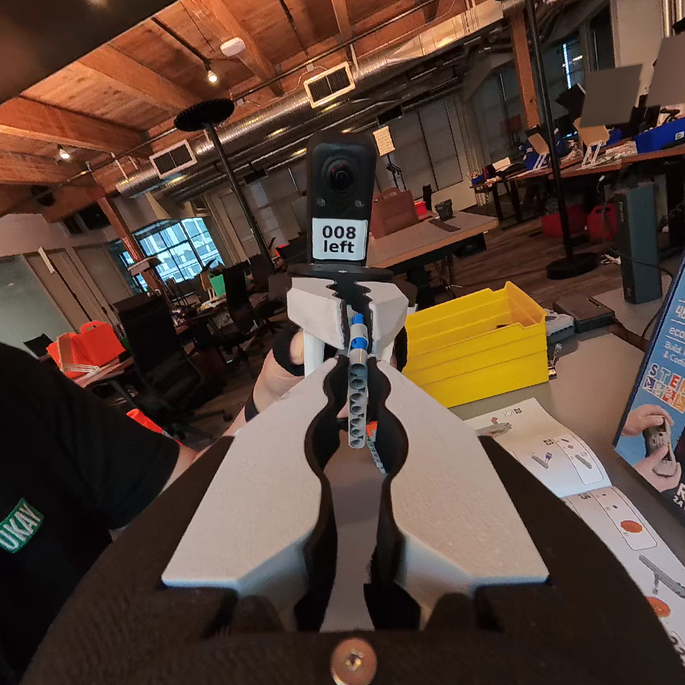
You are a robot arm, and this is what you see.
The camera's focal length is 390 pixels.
Kindly provide the distance between the surface at (564, 226) and the surface at (550, 607). It comes to 3.6 metres.
is the surface at (542, 179) further away than 7 metres from cam nope
What's the difference between how far the surface at (221, 394) is and how far the surface at (550, 607) is from the camera? About 3.6 metres.
What's the camera's distance to the surface at (65, 47)? I'd estimate 2.7 metres.
Tell me the distance from the viewpoint to the surface at (507, 276). That's 3.8 metres.
what's the real distance the surface at (643, 627) to the surface at (542, 179) They're about 4.9 metres apart.
Tell me the depth offset from the surface at (643, 627) to the surface at (564, 226). 3.0 metres more distance.
